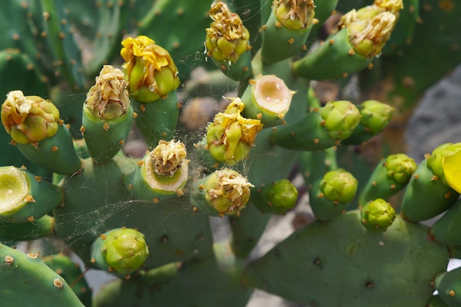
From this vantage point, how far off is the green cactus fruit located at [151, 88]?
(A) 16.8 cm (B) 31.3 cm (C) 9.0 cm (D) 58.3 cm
(D)
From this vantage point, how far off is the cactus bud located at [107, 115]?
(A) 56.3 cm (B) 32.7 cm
(A)
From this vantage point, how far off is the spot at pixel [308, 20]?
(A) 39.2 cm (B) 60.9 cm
(B)
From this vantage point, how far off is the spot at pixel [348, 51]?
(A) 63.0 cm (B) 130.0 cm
(A)
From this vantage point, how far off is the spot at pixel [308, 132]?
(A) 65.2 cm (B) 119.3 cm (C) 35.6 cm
(A)
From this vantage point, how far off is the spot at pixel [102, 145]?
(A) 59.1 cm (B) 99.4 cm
(A)
